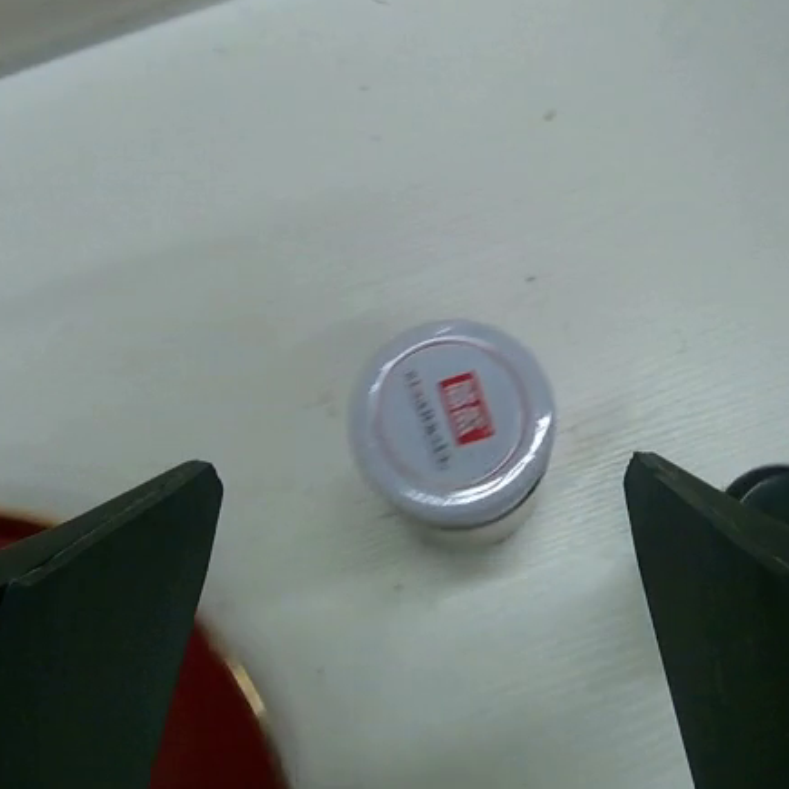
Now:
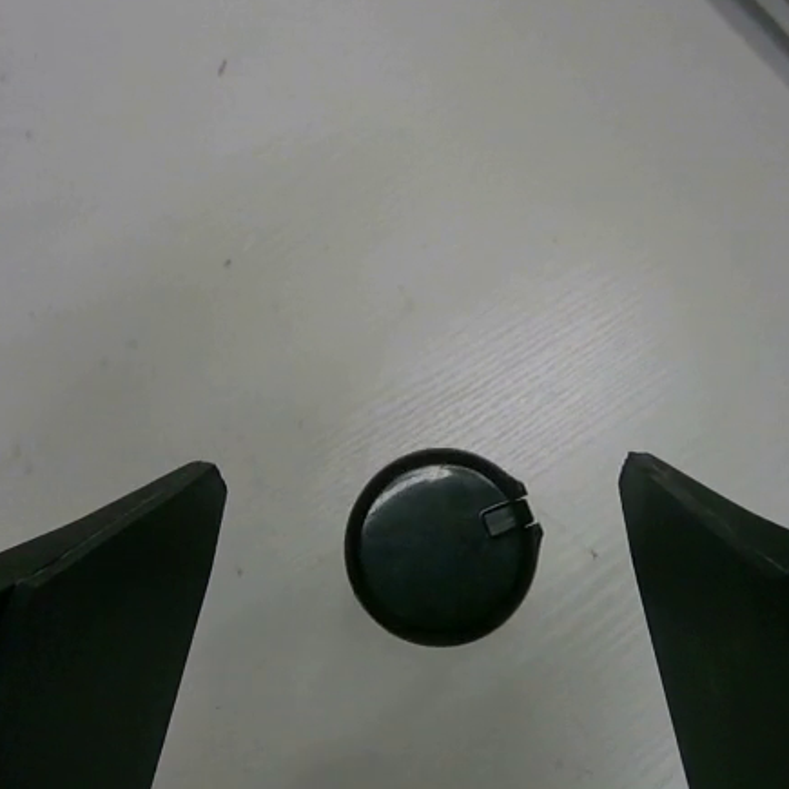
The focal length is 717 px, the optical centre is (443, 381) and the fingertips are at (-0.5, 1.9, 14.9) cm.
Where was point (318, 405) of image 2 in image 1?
[591, 416]
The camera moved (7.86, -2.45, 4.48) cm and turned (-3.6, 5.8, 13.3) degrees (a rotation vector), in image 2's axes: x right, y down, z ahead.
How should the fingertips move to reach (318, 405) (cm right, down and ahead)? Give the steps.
Match in image 1: (591, 416)
Lens distortion: small
Corrected for the turn = (591, 416) rotated by (3.6, -5.8, -13.3) degrees = (516, 345)
Disparity in x = 516 - 318 = 198 px
Pixels from centre = 516 - 443 = 73 px
Depth = (focal length · move right - pixels from centre · move ahead) / disparity = (717 · 7.86 - 73 · 4.48) / 198 = (5635.62 - 327.04) / 198 = 5308.58 / 198 = 26.8 cm
Right of the camera = (x - centre x) · depth / focal length = (318 - 443) · 26.8 / 717 = -4.7 cm
Down from the camera = (y - centre y) · depth / focal length = (405 - 381) · 26.8 / 717 = 0.9 cm
From the fingertips = (right, down, depth) - fingertips = (-4.7, 0.9, 26.8) - (-0.5, 1.9, 14.9) = (-4.2, -1.0, 11.9) cm
Between the fingers? no
